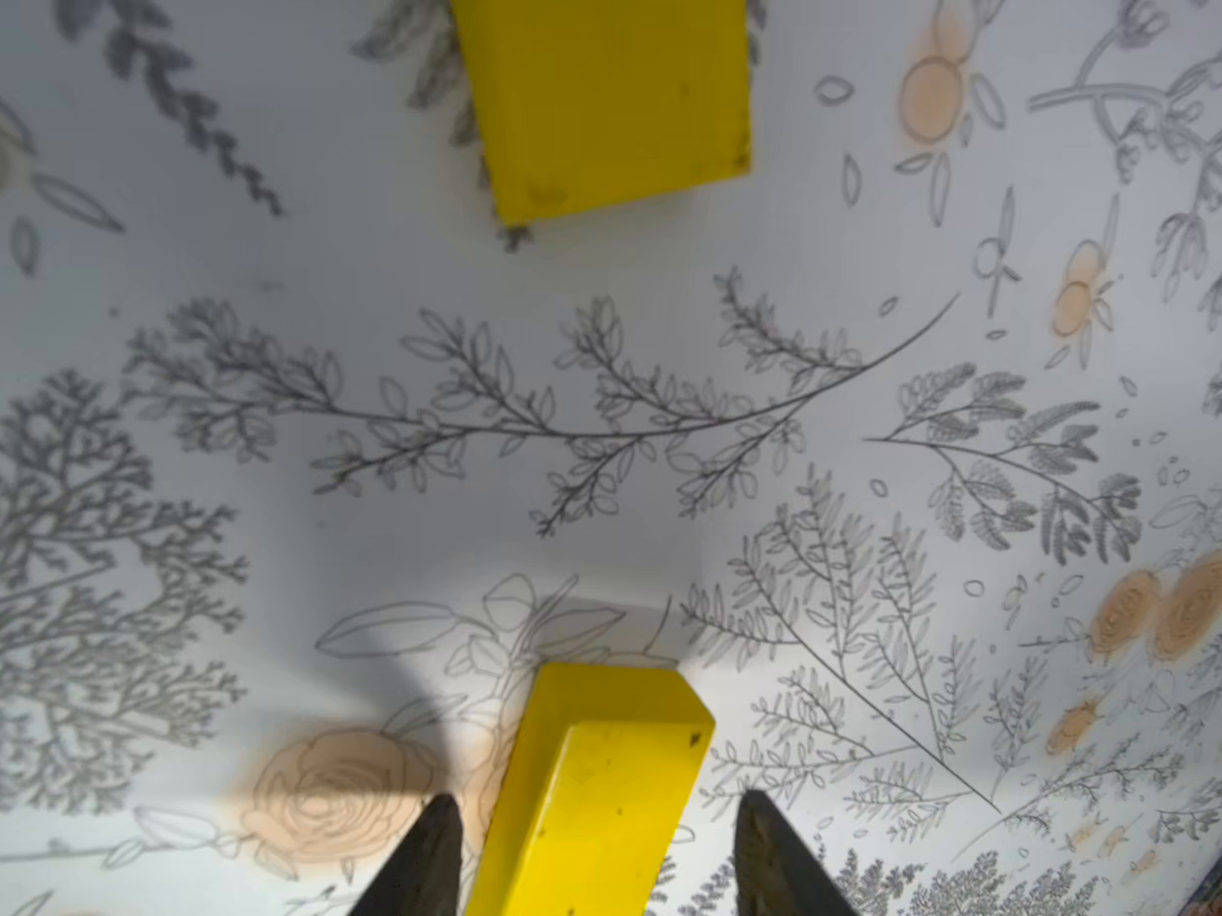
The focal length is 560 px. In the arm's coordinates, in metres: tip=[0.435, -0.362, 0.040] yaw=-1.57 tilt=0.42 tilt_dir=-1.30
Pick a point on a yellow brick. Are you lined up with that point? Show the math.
Yellow brick: at (588, 832)
Spot straight below the gripper: (590, 817)
Offset right in the picture ≈ -0.002 m
Offset up in the picture ≈ 0.001 m
Picture right, in the arm's axes = (cos(yaw), sin(yaw)) = (cos(-1.57), sin(-1.57)) = (0.001, -1.000)
Picture up, in the arm's axes = (-sin(yaw), cos(yaw)) = (1.000, 0.001)
Move = offset right × picture right + offset up × picture up = -0.002 × (0.001, -1.000) + 0.001 × (1.000, 0.001) = (0.001, 0.002) m
Target = tip + move = (0.435, -0.362) + (0.001, 0.002) = (0.436, -0.360) m
Distance to move = √(0.001² + 0.002²) = 0.002 m
Lined up (within 0.02 m)? 0.002 < 0.02, so yes
